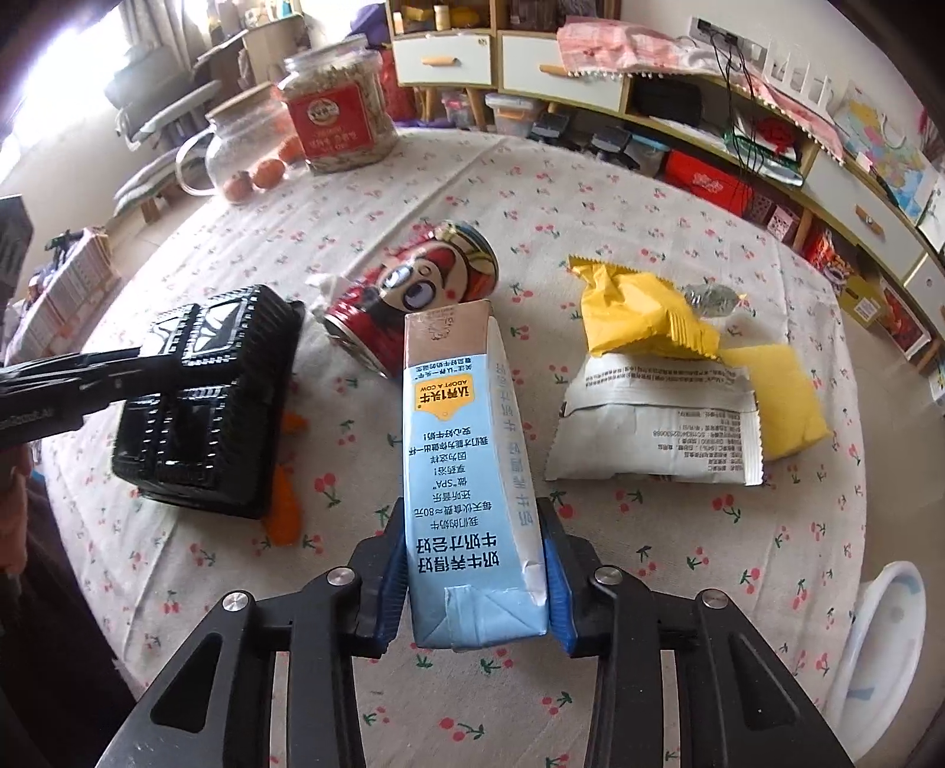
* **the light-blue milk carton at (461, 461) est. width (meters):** 0.037
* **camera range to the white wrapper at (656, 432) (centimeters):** 13.8
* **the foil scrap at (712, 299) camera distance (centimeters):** 17.9
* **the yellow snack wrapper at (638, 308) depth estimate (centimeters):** 14.4
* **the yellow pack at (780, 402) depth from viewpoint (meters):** 0.139
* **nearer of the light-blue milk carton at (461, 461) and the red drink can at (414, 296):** light-blue milk carton
